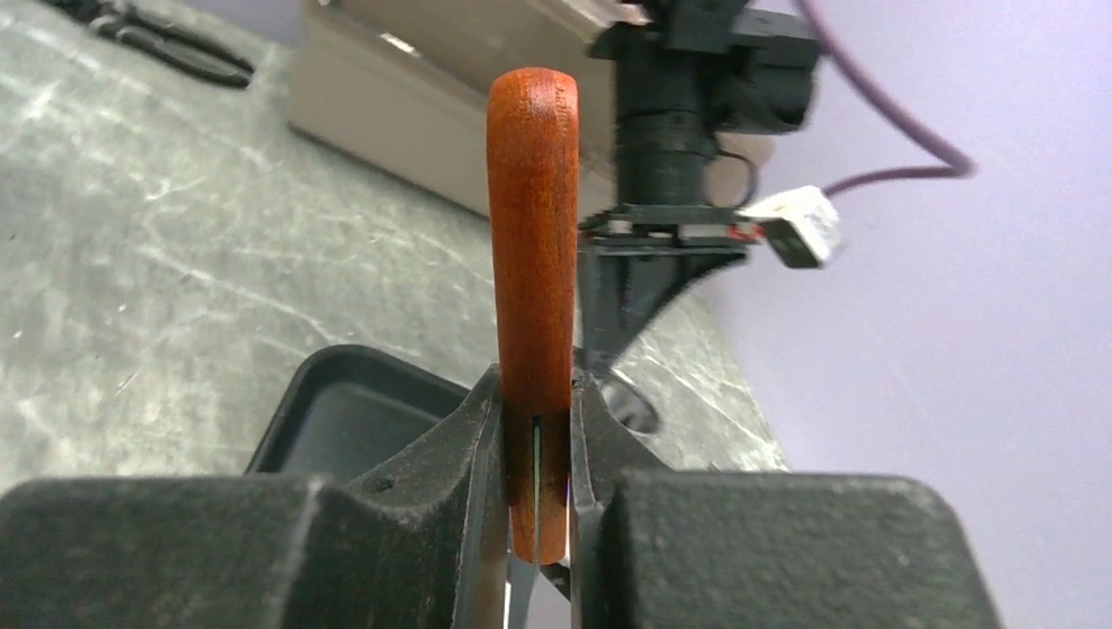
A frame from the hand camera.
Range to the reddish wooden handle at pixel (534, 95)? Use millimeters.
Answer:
Approximately 87 millimeters
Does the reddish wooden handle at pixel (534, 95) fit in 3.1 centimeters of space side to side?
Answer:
Yes
